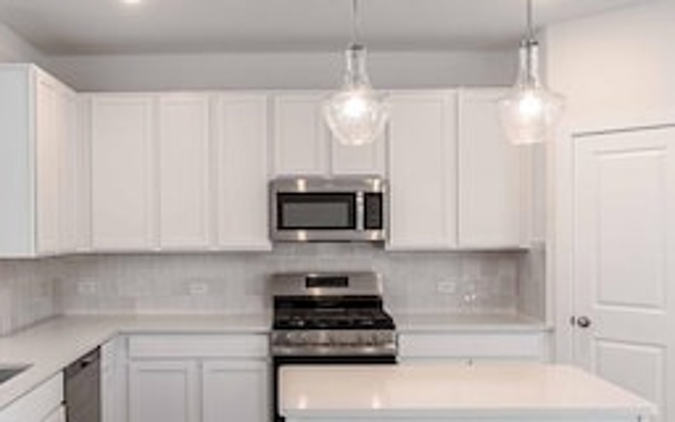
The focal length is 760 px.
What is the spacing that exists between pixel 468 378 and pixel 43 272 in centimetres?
308

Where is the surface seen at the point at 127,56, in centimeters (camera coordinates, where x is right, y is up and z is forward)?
(-145, 105, 511)

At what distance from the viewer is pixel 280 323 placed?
459 centimetres

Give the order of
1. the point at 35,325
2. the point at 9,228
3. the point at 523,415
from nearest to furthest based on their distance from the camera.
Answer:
1. the point at 523,415
2. the point at 9,228
3. the point at 35,325

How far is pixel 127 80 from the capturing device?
5.12 m

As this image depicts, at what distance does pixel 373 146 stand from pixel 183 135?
3.99 feet

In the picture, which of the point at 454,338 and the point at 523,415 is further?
the point at 454,338

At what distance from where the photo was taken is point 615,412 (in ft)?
8.18

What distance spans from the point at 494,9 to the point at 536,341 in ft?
6.33

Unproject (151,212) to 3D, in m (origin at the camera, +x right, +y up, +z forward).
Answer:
(-1.21, -0.01, 4.79)

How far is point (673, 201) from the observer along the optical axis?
4.16 meters

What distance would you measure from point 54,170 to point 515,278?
3073mm

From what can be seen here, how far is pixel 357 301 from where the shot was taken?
491 centimetres

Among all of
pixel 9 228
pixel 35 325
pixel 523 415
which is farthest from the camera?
pixel 35 325

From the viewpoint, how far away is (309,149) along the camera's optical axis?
4.86 meters

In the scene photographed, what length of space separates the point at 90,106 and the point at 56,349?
1798 mm

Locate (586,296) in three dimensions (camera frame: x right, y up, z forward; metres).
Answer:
(1.39, -0.49, 4.45)

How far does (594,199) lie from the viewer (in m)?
4.44

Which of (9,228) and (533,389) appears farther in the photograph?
(9,228)

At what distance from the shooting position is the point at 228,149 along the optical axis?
4.83 metres

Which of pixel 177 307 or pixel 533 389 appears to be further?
pixel 177 307

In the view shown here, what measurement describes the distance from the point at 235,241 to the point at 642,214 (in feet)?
7.75

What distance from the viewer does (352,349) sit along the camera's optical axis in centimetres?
447
